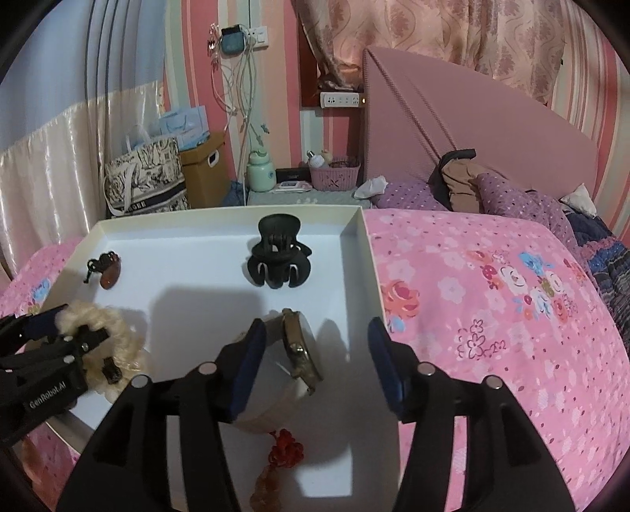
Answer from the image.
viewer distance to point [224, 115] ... 797 mm
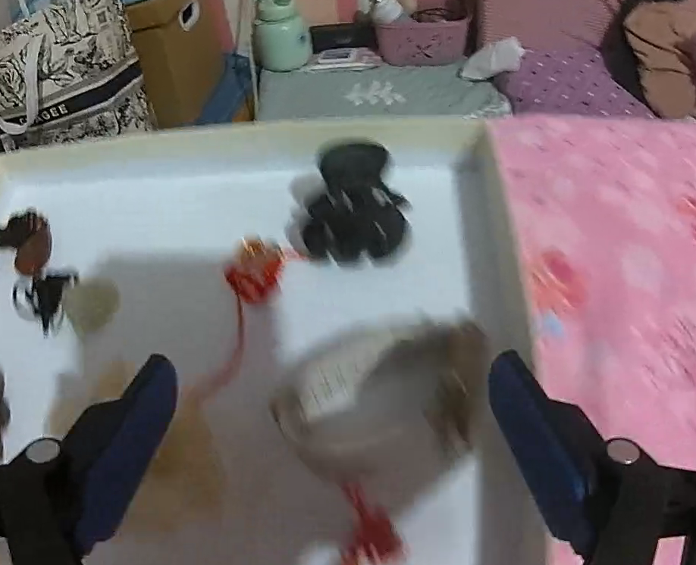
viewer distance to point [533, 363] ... 157 mm
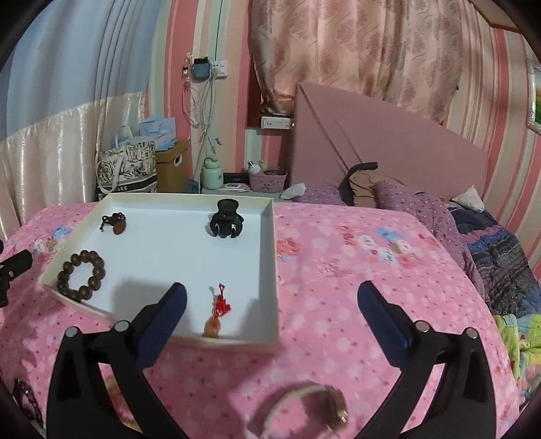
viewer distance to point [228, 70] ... 811 mm
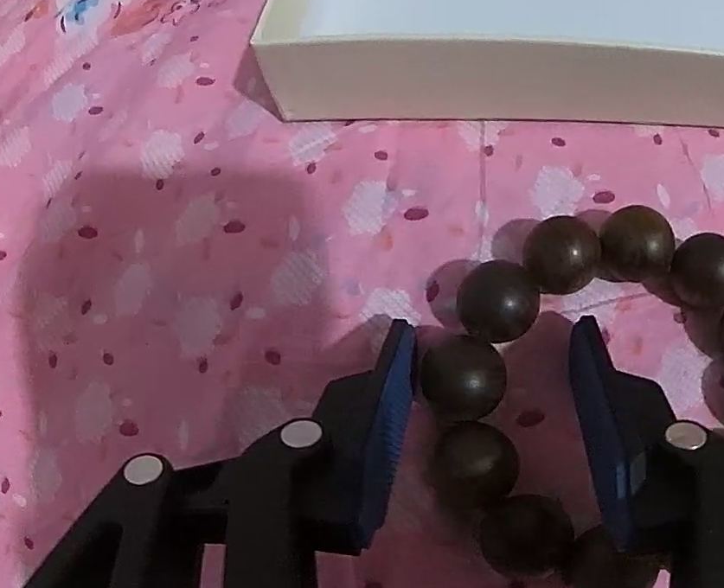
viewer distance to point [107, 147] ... 171 mm
